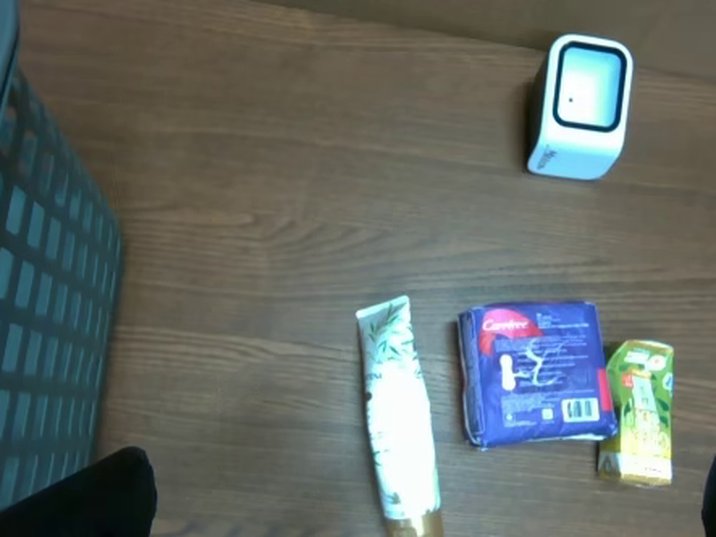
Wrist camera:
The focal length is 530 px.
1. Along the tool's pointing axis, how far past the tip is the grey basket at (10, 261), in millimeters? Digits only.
182
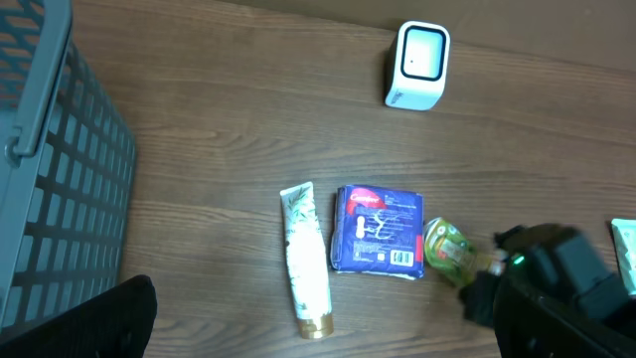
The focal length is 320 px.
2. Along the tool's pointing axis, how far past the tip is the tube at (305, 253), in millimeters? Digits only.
284
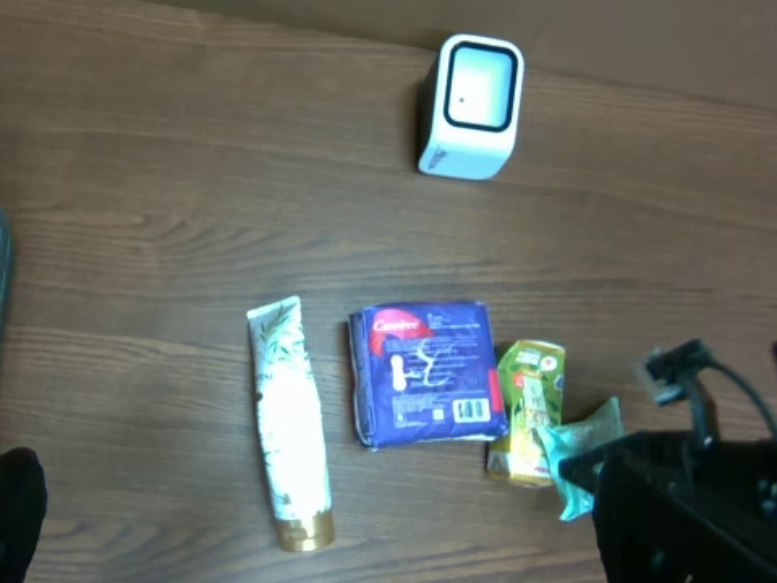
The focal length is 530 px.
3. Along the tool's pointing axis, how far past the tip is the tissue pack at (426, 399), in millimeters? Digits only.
299
